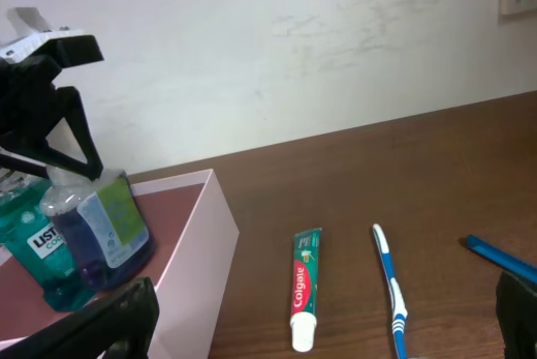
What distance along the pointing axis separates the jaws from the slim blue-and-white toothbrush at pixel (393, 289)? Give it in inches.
5.6
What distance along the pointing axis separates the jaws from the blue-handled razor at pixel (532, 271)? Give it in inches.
5.7
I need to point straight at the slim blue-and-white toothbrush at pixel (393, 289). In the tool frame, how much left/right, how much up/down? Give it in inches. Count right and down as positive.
(+2.5, +5.3)
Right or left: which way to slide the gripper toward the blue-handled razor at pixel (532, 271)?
right
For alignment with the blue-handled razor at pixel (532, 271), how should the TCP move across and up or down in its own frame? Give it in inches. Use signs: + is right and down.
(+7.0, +4.6)
